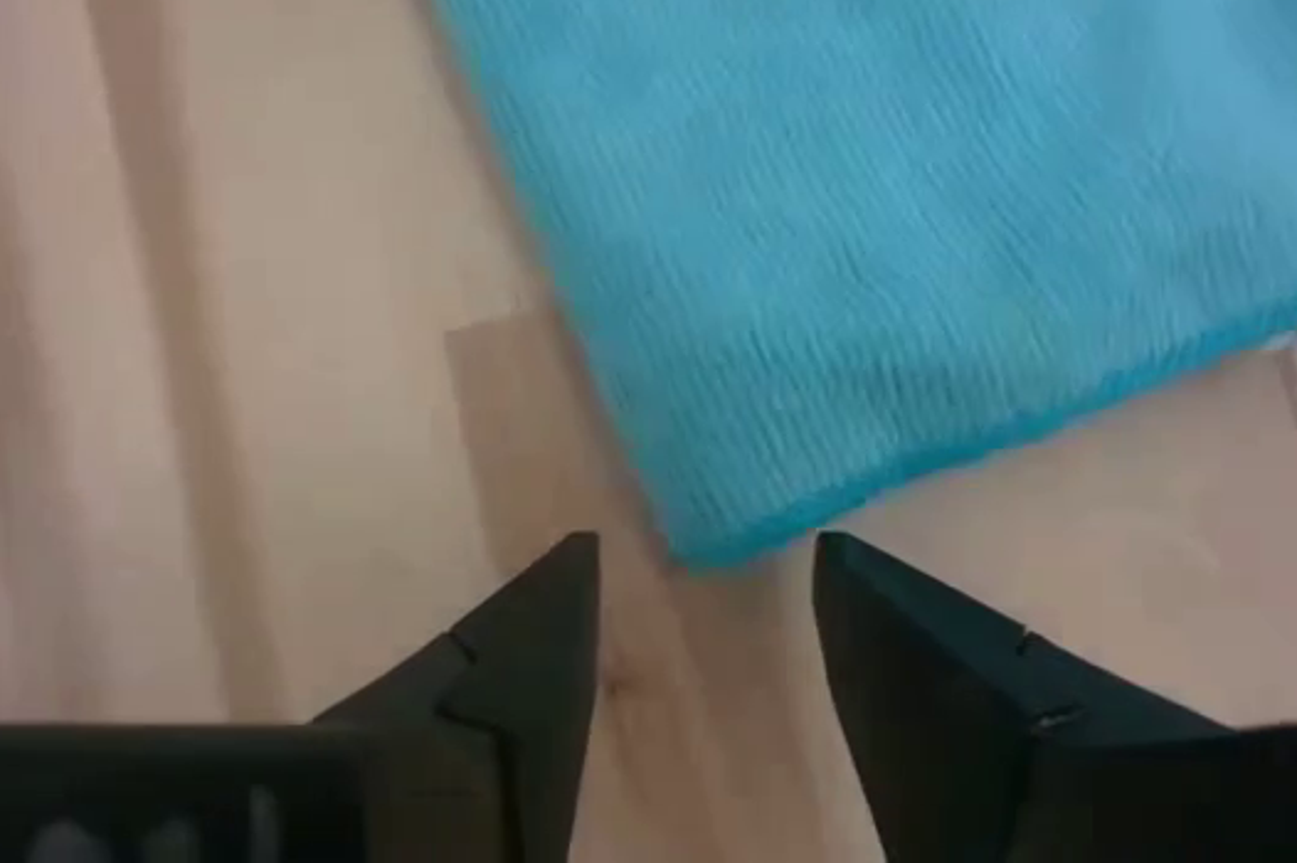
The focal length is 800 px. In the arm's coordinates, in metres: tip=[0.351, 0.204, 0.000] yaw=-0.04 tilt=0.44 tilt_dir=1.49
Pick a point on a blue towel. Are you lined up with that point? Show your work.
Blue towel: at (928, 200)
Where the gripper would land: (710, 557)
Error right in the picture ≈ 0.032 m
Error up in the picture ≈ 0.051 m
Picture right, in the arm's axes = (cos(yaw), sin(yaw)) = (cos(-0.04), sin(-0.04)) = (0.999, -0.040)
Picture up, in the arm's axes = (-sin(yaw), cos(yaw)) = (0.040, 0.999)
Move = error right × picture right + error up × picture up = 0.032 × (0.999, -0.040) + 0.051 × (0.040, 0.999) = (0.034, 0.050) m
Goal = tip + move = (0.351, 0.204) + (0.034, 0.050) = (0.385, 0.254) m
Length of the move = √(0.034² + 0.050²) = 0.060 m
Lined up (within 0.02 m)? 0.060 ≥ 0.02, so no
